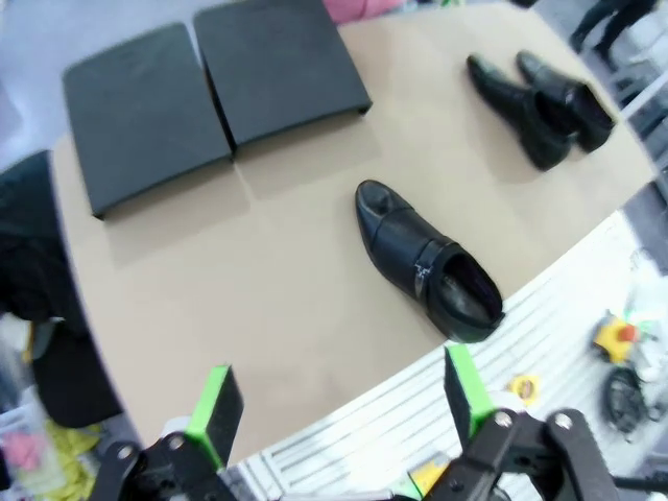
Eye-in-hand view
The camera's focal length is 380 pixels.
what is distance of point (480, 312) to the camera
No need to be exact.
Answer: Approximately 46 cm
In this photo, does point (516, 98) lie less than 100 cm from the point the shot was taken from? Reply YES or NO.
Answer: YES
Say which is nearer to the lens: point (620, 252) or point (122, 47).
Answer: Point (122, 47)
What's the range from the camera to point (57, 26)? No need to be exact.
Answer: Approximately 166 cm
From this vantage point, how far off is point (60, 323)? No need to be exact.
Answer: Approximately 89 cm
